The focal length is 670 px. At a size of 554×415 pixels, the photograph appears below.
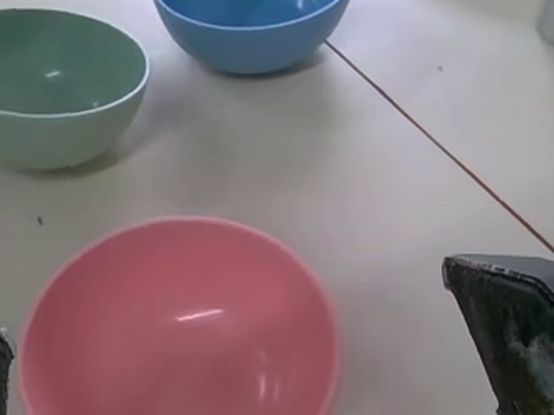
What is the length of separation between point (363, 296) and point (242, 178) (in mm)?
102

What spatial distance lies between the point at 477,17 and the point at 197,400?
35.6 centimetres

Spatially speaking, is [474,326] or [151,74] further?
[151,74]

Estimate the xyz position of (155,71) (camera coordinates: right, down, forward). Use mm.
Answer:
(-81, -89, 442)

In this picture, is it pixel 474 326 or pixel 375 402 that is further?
pixel 375 402

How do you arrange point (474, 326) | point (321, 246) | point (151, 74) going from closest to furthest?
1. point (474, 326)
2. point (321, 246)
3. point (151, 74)

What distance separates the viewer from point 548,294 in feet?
0.257

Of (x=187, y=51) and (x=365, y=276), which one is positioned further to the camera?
(x=187, y=51)

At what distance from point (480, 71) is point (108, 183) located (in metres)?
0.255

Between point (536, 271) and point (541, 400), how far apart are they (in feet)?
0.050

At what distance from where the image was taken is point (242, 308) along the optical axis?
312 millimetres

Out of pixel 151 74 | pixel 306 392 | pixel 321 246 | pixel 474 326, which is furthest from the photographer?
pixel 151 74

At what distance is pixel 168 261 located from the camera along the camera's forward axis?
12.47 inches

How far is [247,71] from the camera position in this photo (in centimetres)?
44.1

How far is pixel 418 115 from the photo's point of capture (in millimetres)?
436

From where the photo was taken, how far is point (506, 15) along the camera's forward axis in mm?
511

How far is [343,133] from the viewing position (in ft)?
1.381

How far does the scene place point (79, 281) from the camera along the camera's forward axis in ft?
0.991

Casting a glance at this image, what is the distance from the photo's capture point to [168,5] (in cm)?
46.8

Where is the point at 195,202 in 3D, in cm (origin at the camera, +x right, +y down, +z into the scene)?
(-4.6, -0.3, 37.1)

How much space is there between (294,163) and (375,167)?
4.6 cm

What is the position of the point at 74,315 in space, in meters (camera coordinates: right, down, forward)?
(-0.094, 0.050, 0.297)

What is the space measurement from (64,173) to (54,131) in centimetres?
3.4
